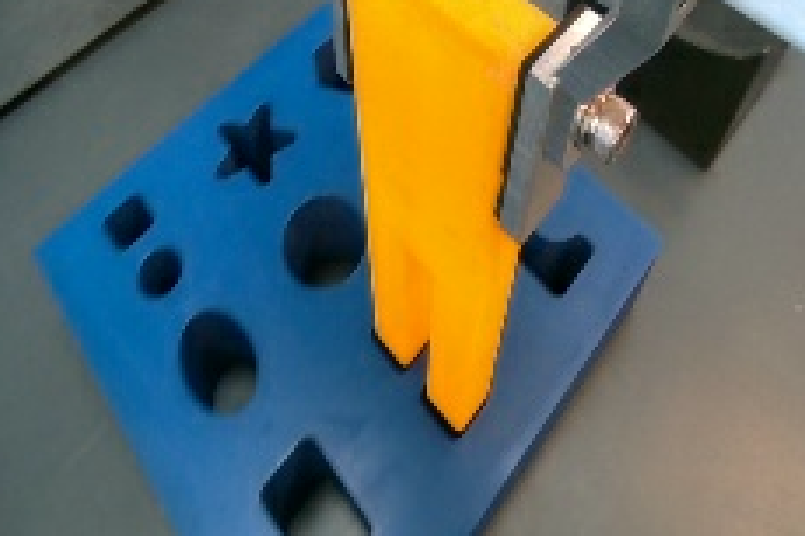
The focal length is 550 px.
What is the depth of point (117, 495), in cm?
27.4
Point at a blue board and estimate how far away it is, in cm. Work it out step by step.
Location: (232, 250)
Opposite edges: (91, 204), (508, 482)
Size in the image = sqrt((508 - 91)**2 + (482 - 204)**2) = 501 px
Actual size ~ 23.5 cm
Depth = focal length * actual size / size in the image = 550 * 23.5 / 501 = 25.8 cm
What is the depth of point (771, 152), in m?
0.348
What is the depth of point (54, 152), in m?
0.372
